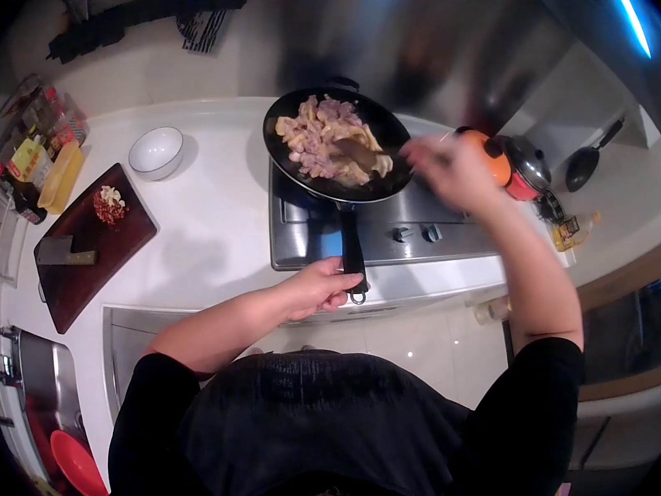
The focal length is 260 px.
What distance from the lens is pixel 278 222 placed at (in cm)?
55.3

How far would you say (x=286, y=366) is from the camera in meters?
0.26

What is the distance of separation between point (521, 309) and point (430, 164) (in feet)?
0.65

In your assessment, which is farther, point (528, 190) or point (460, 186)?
point (528, 190)

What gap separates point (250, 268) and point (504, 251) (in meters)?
0.46

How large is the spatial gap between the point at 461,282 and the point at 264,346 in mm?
991

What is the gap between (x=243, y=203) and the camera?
0.56 m

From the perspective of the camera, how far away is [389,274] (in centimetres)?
57.1

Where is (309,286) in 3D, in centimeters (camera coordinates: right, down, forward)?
(-2.6, 4.8, 31.2)

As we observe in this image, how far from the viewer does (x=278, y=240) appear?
0.53 m

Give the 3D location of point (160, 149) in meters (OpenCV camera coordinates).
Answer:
(-0.429, -0.243, 0.499)

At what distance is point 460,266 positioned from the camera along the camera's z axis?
2.063ft

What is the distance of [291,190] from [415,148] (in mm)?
386

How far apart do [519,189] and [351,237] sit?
1.01m

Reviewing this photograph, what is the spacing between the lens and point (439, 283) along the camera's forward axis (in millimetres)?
601

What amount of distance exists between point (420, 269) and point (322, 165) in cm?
33.8

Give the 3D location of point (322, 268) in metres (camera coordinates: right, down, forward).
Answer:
(-0.010, 0.027, 0.335)

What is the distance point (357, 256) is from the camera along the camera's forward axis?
37.8 centimetres

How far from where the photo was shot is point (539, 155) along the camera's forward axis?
0.70 metres
